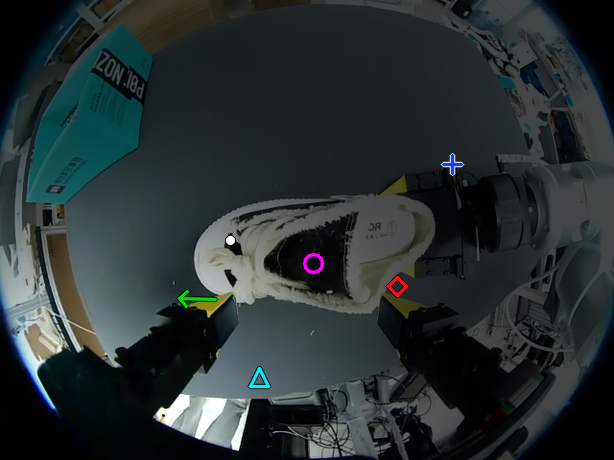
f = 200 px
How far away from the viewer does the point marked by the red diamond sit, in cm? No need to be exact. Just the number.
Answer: 24
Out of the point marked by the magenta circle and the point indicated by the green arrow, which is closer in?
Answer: point marked by the magenta circle
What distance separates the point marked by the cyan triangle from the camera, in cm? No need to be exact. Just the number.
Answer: 24
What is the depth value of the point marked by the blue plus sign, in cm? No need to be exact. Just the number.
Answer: 18
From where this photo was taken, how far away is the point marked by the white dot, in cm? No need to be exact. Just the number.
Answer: 17
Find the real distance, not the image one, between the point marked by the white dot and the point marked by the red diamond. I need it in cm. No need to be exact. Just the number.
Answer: 21
